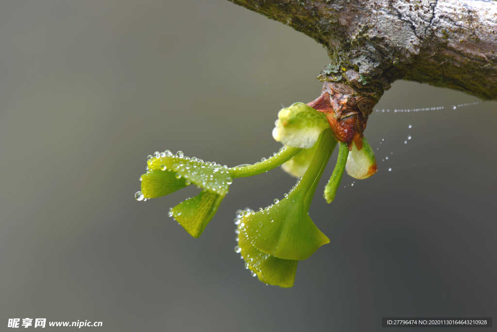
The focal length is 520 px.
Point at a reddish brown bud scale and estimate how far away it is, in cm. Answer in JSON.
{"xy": [344, 110], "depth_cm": 5.7}
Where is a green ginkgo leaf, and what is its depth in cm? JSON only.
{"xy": [291, 213], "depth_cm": 5.8}
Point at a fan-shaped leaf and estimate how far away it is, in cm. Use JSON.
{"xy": [193, 170], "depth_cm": 5.3}
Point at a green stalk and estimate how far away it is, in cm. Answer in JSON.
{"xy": [316, 167], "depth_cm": 6.0}
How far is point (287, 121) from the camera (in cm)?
5.5
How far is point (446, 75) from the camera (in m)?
0.06
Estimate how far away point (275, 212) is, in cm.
5.7
